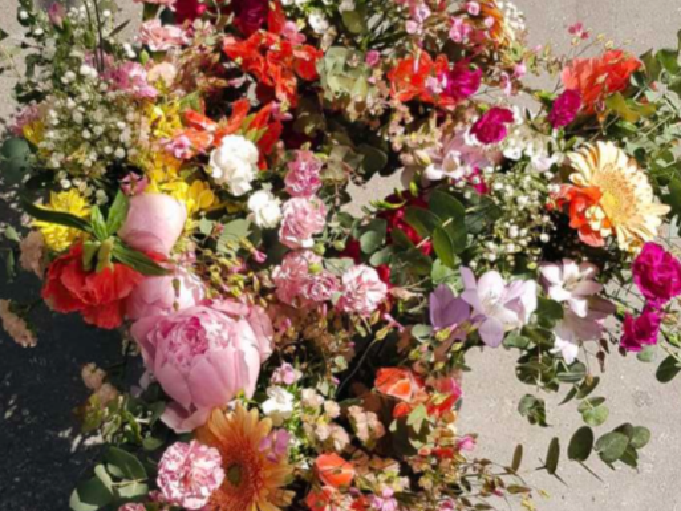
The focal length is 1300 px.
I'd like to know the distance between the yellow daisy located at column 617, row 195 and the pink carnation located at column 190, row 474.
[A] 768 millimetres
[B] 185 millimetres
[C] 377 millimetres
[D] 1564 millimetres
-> [C]
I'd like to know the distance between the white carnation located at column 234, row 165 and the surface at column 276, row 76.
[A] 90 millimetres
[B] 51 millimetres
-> [A]
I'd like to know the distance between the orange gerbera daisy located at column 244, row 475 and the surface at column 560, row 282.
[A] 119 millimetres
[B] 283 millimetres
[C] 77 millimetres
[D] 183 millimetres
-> [B]
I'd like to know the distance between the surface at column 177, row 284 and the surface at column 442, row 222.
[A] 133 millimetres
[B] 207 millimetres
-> [B]
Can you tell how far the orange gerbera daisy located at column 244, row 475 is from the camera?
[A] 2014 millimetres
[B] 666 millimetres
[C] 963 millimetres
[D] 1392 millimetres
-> [C]
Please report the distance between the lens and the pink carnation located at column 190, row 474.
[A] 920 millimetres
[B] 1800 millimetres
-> [A]
